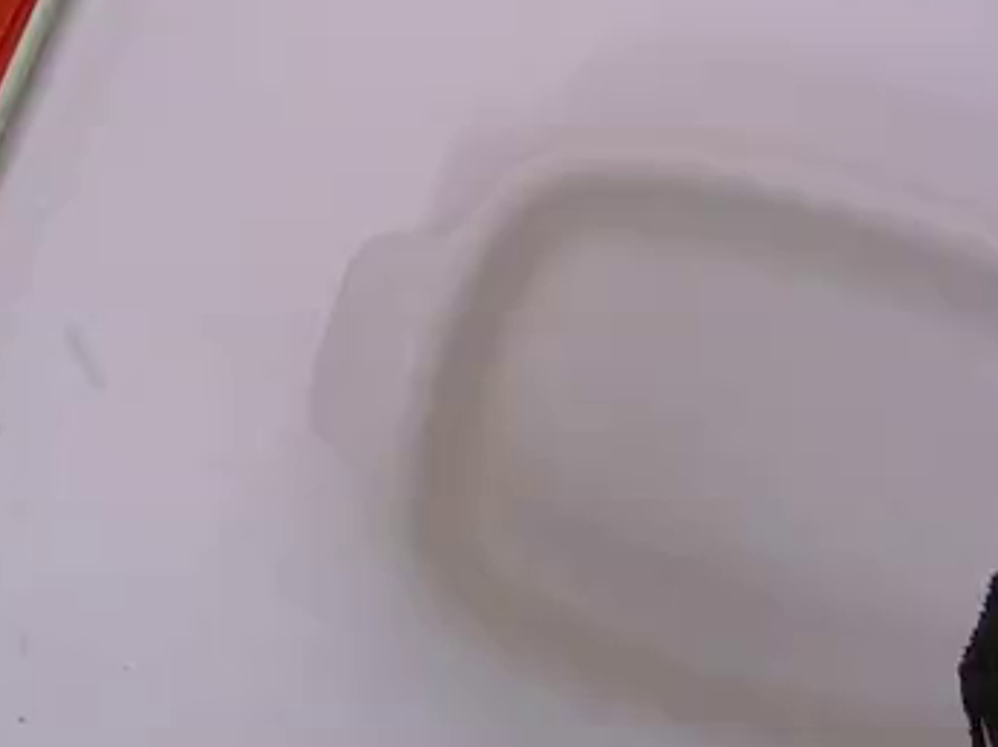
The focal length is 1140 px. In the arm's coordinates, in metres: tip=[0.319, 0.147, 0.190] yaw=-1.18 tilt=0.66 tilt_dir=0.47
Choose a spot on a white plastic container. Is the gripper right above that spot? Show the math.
White plastic container: at (800, 451)
Spot straight below the gripper: (488, 520)
Error right in the picture ≈ 0.086 m
Error up in the picture ≈ 0.017 m
Picture right, in the arm's axes = (cos(yaw), sin(yaw)) = (cos(-1.18), sin(-1.18)) = (0.381, -0.925)
Picture up, in the arm's axes = (-sin(yaw), cos(yaw)) = (0.925, 0.381)
Move = error right × picture right + error up × picture up = 0.086 × (0.381, -0.925) + 0.017 × (0.925, 0.381) = (0.048, -0.073) m
Target = tip + move = (0.319, 0.147) + (0.048, -0.073) = (0.367, 0.074) m
Distance to move = √(0.048² + (-0.073)²) = 0.087 m
Lined up (within 0.02 m)? 0.087 ≥ 0.02, so no
